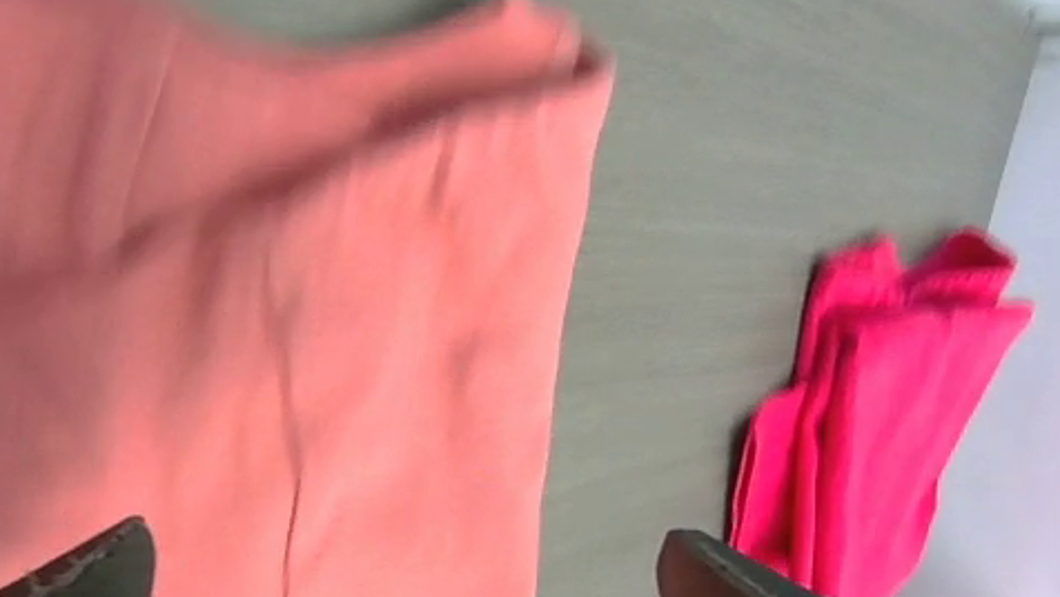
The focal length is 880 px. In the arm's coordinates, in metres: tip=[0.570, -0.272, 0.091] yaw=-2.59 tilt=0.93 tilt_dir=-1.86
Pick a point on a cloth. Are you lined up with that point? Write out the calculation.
Cloth: pixel (903, 348)
Spot straight below the gripper: (231, 449)
Error right in the image: about 0.347 m
Error up in the image: about -0.029 m, ignoring height (the point only appears above the landing spot because of the viewpoint)
Image right, in the arm's axes = (cos(yaw), sin(yaw)) = (cos(-2.59), sin(-2.59)) = (-0.852, -0.524)
Image up, in the arm's axes = (-sin(yaw), cos(yaw)) = (0.524, -0.852)
Move = error right * image right + error up * image up = 0.347 * (-0.852, -0.524) + (-0.029) * (0.524, -0.852) = (-0.311, -0.157) m
New position = tip + move = (0.570, -0.272) + (-0.311, -0.157) = (0.259, -0.429) m
Length of the move = sqrt((-0.311)^2 + (-0.157)^2) = 0.348 m
Lined up (within 0.02 m)? 0.348 >= 0.02, so no
